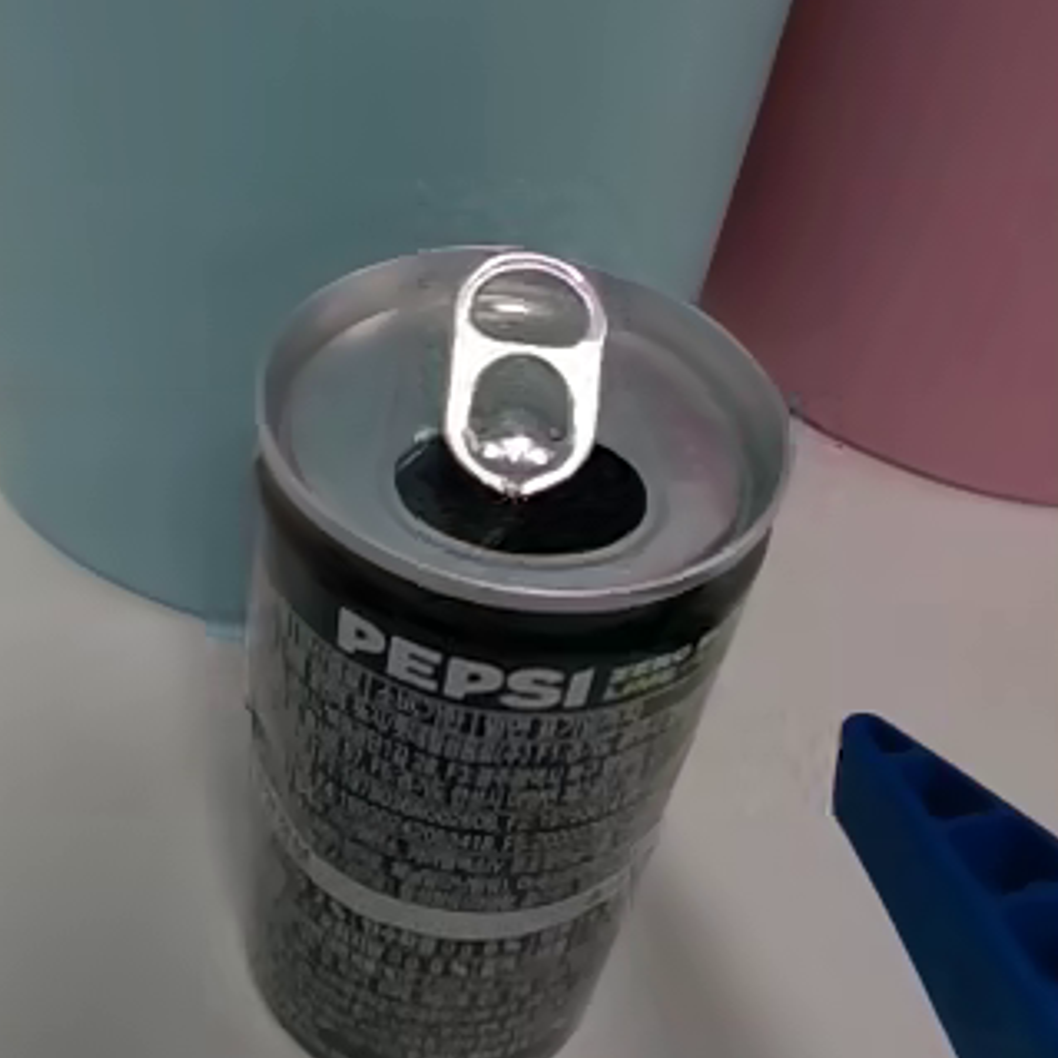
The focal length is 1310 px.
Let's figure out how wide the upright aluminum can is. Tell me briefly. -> The upright aluminum can is approximately 48 mm in width.
